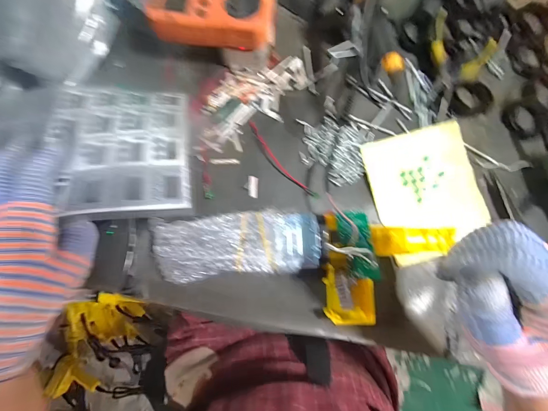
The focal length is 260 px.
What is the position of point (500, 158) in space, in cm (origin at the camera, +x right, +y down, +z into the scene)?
(30.4, -6.3, 35.4)

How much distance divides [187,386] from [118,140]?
34.2 centimetres

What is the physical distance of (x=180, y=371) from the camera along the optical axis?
1.272 feet

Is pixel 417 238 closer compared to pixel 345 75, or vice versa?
pixel 417 238

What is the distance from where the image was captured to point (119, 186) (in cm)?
23.4

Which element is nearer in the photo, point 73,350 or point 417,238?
point 417,238

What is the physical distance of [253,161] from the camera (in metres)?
0.33

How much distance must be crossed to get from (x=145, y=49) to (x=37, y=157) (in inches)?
8.98

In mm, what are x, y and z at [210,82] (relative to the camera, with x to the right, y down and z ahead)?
(-81, -155, 333)

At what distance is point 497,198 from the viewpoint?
0.34 meters

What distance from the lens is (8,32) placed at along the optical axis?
235 mm

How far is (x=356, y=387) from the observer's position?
0.32 meters

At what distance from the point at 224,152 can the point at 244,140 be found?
3.1 cm

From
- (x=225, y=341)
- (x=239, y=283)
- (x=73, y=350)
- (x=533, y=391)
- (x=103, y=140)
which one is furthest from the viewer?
(x=73, y=350)

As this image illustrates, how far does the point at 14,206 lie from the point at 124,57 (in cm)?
24.8

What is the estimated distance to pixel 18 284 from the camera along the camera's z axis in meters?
0.17

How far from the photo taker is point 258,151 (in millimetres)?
329

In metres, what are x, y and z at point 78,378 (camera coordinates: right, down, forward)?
(-0.697, 0.615, 0.938)

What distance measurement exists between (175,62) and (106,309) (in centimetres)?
87.1

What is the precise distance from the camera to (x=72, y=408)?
0.93m

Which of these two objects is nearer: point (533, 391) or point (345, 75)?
point (533, 391)

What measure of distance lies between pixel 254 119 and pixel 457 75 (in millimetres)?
272

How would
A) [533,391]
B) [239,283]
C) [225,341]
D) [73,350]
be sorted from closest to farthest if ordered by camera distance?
[533,391] → [239,283] → [225,341] → [73,350]
